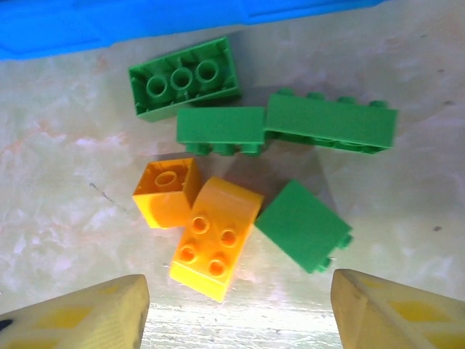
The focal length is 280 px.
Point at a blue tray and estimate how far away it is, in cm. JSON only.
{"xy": [38, 28], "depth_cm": 15.8}
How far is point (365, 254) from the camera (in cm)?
16.5
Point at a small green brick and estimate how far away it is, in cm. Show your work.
Position in the image: (225, 131)
Opposite edges: (177, 131), (262, 131)
Size in pixels = 262 - 177 = 85 px
Physical size ~ 4.6 cm
Depth = focal length * physical size / size in pixels = 280 * 4.6 / 85 = 15.2 cm
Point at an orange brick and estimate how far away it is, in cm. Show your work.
Position in the image: (225, 210)
Opposite edges: (194, 289), (235, 185)
Size in pixels = sqrt((235 - 194)**2 + (289 - 185)**2) = 112 px
Physical size ~ 5.9 cm
Depth = focal length * physical size / size in pixels = 280 * 5.9 / 112 = 14.8 cm
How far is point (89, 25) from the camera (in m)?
0.157
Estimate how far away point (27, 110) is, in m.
0.211
